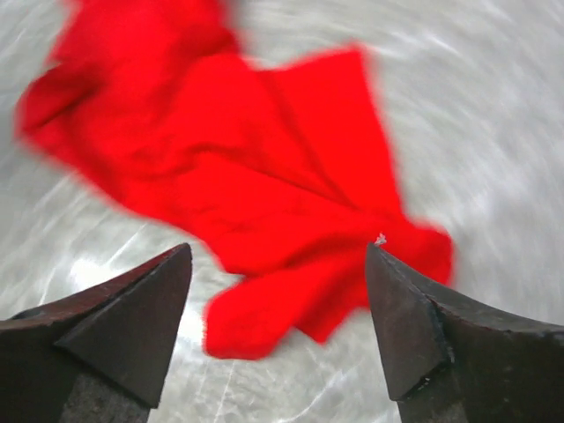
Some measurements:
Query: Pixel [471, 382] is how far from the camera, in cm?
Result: Its depth is about 6.2cm.
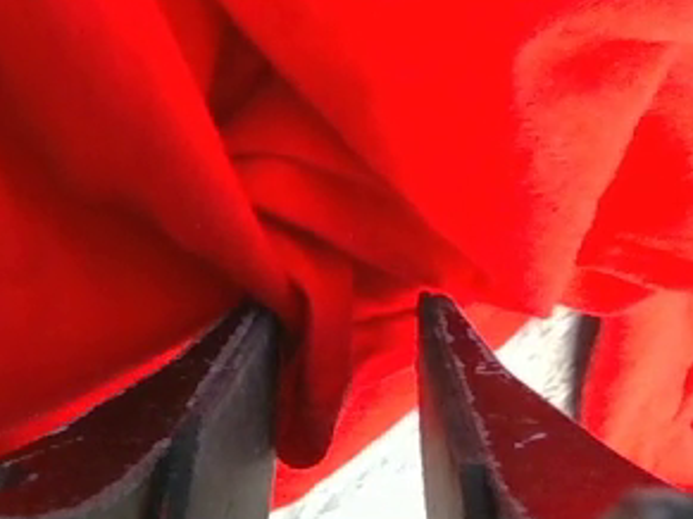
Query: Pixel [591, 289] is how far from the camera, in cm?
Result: Its depth is about 19.9cm.
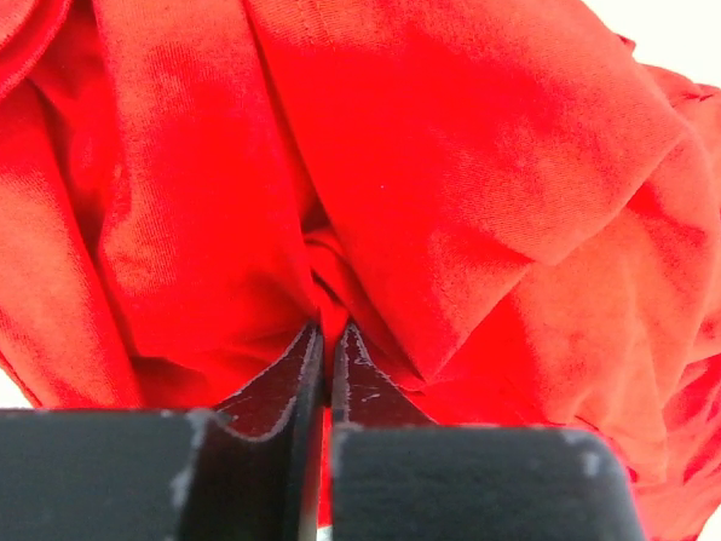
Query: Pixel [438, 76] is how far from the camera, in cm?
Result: Its depth is about 12.4cm.
